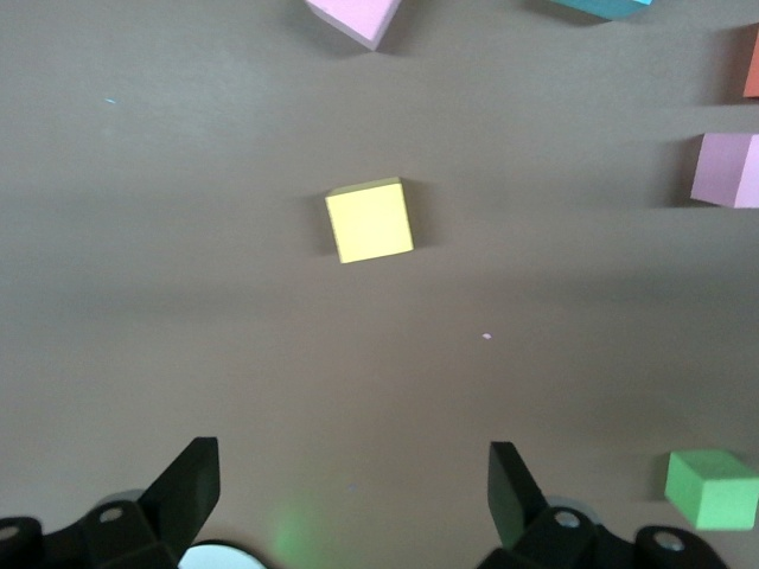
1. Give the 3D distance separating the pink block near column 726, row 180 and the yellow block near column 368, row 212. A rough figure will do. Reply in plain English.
I'd say 312 millimeters.
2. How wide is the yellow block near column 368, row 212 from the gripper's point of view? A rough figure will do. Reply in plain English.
Something like 63 millimeters.
